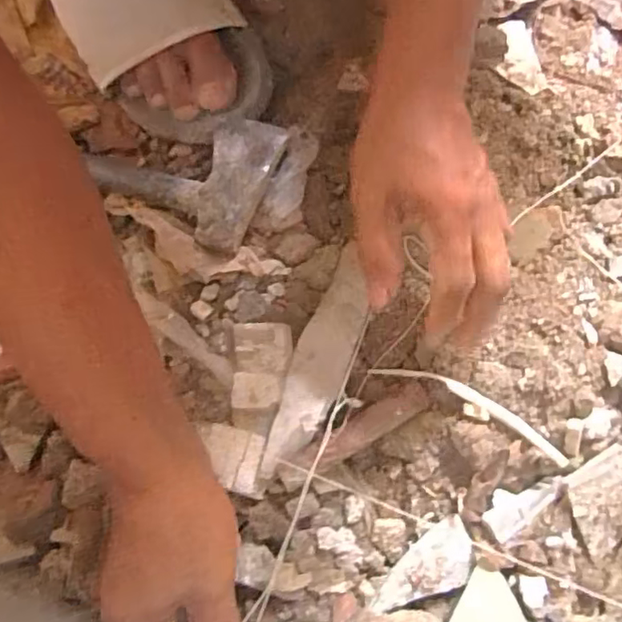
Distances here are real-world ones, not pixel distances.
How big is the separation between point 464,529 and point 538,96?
1.010ft

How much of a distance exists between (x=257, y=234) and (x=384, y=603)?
25.6 centimetres

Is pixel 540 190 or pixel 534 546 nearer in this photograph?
pixel 534 546

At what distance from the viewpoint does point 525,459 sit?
0.361m

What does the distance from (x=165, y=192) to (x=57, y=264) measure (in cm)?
16.4

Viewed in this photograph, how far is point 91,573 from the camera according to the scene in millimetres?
364

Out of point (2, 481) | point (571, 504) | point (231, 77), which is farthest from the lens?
point (231, 77)

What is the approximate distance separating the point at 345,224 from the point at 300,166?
0.051 meters

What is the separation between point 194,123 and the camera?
0.444 metres

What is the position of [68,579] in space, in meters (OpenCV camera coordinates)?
(-0.137, 0.155, 0.364)

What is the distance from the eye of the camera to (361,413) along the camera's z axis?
0.372 meters

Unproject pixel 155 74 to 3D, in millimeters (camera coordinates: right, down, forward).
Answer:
(-106, -164, 435)

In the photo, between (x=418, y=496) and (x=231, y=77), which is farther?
(x=231, y=77)

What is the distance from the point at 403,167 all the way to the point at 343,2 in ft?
0.772

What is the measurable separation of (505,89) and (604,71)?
85mm

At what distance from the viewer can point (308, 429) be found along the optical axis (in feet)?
1.187

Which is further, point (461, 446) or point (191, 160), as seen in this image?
point (191, 160)

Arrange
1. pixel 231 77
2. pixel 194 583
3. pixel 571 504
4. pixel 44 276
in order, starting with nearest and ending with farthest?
pixel 44 276 < pixel 194 583 < pixel 571 504 < pixel 231 77

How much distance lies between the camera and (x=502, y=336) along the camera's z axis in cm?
37.7

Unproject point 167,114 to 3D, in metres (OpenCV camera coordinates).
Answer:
(-0.100, -0.140, 0.443)

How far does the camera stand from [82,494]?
37.8 centimetres

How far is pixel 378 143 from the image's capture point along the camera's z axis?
0.308 metres

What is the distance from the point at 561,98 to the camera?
431mm
